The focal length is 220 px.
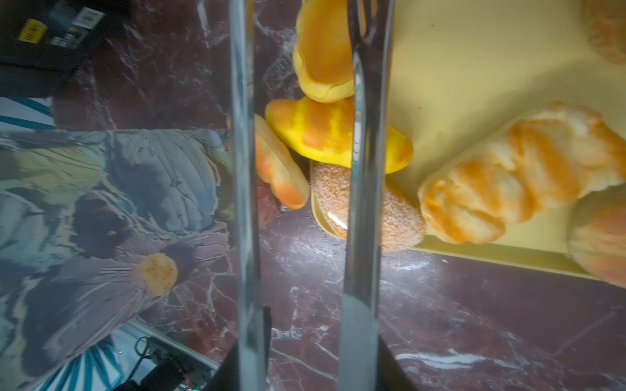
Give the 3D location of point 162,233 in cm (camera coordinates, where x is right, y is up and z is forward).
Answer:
(-10.3, -2.7, 15.6)

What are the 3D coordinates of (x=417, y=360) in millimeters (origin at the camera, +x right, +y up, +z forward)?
(128, -184, 257)

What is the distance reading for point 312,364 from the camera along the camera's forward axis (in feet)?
1.09

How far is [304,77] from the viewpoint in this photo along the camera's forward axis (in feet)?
0.52

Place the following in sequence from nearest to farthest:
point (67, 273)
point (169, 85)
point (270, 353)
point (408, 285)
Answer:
point (67, 273) < point (408, 285) < point (169, 85) < point (270, 353)

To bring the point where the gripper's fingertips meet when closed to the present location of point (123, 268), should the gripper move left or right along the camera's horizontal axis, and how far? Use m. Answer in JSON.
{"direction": "left", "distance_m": 0.113}

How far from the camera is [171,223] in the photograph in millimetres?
163

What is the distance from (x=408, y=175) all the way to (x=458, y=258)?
0.09m

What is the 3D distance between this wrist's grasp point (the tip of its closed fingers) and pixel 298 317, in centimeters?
25.4

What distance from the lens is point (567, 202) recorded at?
0.449ft

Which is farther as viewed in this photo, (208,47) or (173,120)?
(173,120)

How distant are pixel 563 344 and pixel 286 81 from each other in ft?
1.14

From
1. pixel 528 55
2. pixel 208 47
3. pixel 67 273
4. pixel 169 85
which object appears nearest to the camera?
pixel 67 273

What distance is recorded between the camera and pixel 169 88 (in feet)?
1.01

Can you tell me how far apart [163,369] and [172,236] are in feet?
1.61

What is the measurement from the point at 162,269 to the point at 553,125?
0.27 m

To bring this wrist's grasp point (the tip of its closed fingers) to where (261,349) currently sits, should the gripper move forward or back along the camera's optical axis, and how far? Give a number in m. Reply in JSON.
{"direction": "back", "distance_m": 0.019}

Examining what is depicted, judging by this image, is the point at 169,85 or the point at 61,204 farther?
the point at 169,85

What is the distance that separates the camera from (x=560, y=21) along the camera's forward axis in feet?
0.48

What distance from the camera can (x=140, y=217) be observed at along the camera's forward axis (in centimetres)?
14.8

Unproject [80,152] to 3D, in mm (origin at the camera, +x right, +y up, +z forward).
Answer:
(-136, 23, 132)

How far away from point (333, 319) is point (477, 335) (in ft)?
0.52

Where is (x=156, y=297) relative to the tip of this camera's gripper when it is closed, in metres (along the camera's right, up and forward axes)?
(-0.100, -0.014, 0.049)

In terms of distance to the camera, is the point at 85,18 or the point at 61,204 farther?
the point at 85,18

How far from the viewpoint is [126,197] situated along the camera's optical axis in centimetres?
14.4

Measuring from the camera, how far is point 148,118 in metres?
0.34
